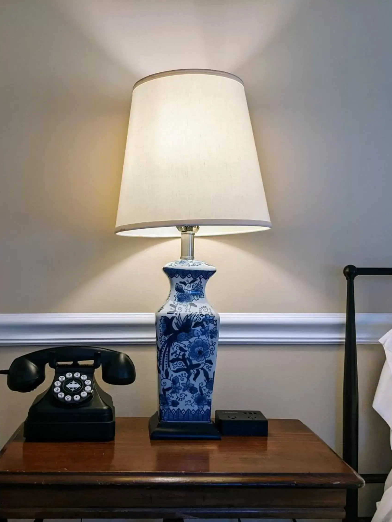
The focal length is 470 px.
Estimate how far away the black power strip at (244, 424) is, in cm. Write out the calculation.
Opposite edges: (214, 422), (268, 423)
Actual span ~ 11.8 cm
Span in pixels = sqrt((268 - 214)**2 + (423 - 422)**2) = 54 px
Distance from the camera = focal length * actual span / span in pixels = 470 * 11.8 / 54 = 102.7 cm
